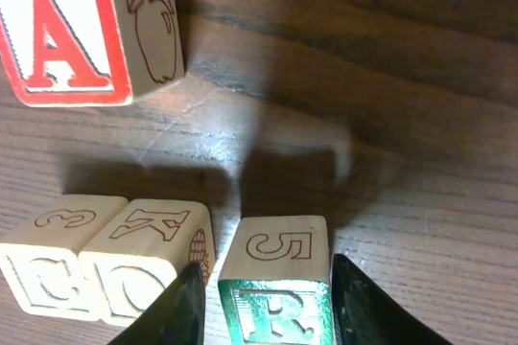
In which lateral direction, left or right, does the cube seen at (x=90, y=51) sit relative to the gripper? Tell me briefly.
My answer: left.
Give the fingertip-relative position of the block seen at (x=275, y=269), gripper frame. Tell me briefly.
0.5 centimetres right, 1.2 centimetres up and 0.6 centimetres back, relative to the hand.
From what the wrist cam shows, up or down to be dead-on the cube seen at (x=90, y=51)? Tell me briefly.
Should be up.
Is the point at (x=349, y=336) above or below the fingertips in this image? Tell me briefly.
In the image, the point at (x=349, y=336) is below the fingertips.
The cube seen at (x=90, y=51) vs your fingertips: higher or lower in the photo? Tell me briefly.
In the photo, the cube seen at (x=90, y=51) appears higher than the fingertips.
